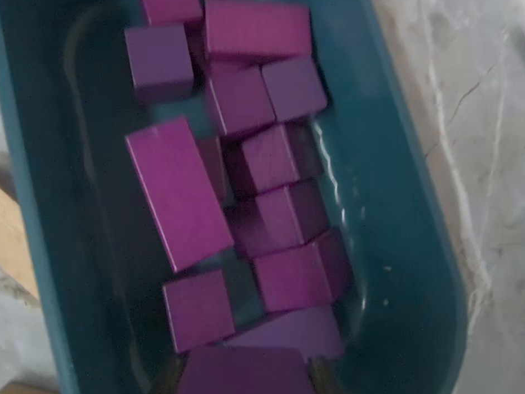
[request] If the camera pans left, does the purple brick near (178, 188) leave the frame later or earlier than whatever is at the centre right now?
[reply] Later.
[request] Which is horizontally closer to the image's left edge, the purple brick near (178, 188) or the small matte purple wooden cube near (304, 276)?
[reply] The purple brick.
